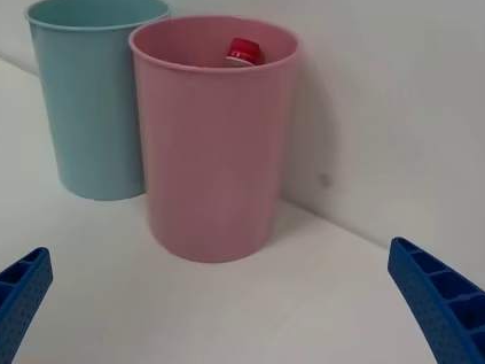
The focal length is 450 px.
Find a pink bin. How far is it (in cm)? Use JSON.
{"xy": [211, 149], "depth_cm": 40.6}
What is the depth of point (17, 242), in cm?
49.1
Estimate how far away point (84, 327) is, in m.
0.40
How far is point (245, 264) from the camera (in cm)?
47.3
